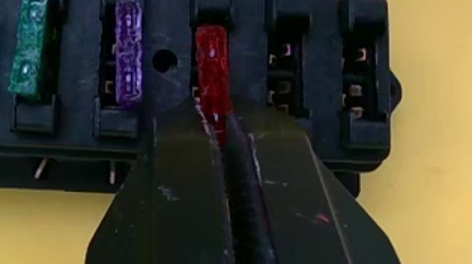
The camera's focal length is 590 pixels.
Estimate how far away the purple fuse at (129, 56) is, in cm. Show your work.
Real size ~ 2.1 cm
Edges: (129, 0), (129, 108)
Size in the image = 108 - 0 = 108 px
Depth = focal length * real size / size in the image = 590 * 2.1 / 108 = 11.5 cm
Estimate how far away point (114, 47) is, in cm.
11.7
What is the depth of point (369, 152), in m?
0.117
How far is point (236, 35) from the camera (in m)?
0.119
